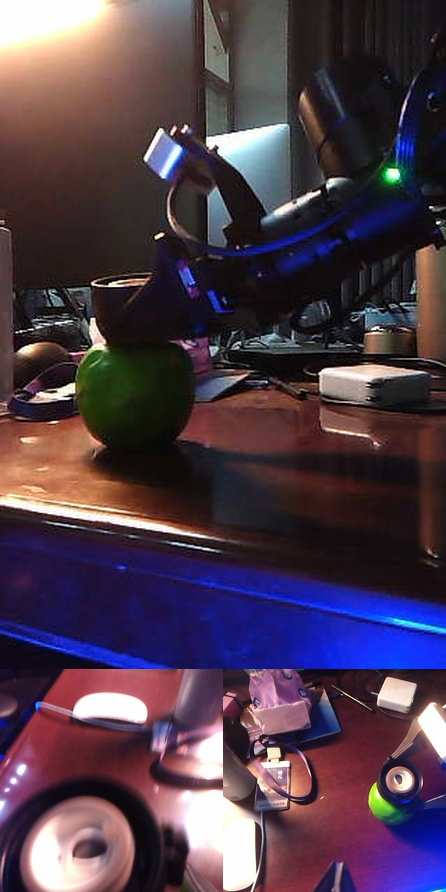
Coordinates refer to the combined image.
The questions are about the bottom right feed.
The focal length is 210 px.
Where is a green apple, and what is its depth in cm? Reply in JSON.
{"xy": [385, 808], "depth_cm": 31.3}
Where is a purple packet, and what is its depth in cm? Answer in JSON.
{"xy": [278, 699], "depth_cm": 39.3}
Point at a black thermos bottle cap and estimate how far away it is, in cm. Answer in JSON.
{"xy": [401, 780], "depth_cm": 29.7}
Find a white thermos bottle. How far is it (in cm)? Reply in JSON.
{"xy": [223, 766], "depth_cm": 32.6}
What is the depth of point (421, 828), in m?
0.37
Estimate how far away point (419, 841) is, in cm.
36.0
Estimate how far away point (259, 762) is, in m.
0.44
